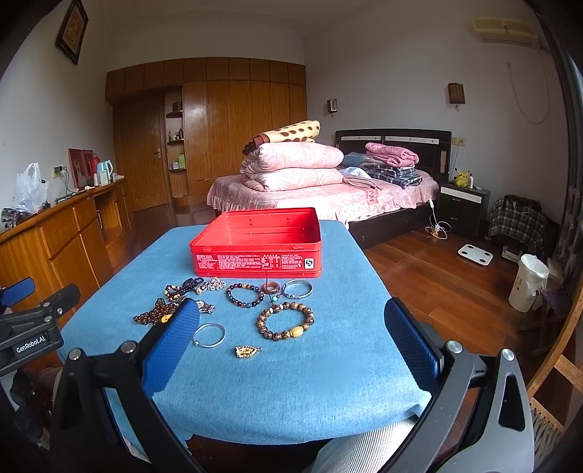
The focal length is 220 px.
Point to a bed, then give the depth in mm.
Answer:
(328, 197), 1322 mm

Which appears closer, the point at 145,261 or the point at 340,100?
the point at 145,261

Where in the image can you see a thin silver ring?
(208, 335)

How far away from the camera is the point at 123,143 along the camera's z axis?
2821 mm

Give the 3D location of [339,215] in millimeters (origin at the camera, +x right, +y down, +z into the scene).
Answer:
(292, -143, 1367)

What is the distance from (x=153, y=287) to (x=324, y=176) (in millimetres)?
1378

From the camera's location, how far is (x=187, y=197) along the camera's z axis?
3.311m

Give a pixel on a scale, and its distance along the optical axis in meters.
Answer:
(474,255), 1.337 meters

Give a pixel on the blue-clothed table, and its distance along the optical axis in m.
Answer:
[328,349], 0.243 m

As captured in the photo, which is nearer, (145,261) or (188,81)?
(145,261)

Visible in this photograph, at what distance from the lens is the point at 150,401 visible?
40mm

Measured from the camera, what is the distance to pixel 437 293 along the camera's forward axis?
1058mm

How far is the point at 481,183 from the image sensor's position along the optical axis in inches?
64.79

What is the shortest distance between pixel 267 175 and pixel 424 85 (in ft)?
7.442

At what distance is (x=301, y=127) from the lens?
140.9 cm

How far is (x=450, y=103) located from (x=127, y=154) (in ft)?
15.765

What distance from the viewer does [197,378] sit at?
0.664ft

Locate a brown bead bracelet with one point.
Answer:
[286,320]

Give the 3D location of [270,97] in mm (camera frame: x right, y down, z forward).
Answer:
(-394, -2501, 3392)

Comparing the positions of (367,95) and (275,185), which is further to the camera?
(367,95)

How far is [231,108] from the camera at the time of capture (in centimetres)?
315.1

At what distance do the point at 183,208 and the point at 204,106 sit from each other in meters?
1.722

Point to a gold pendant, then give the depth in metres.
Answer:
(247, 351), 0.241 metres
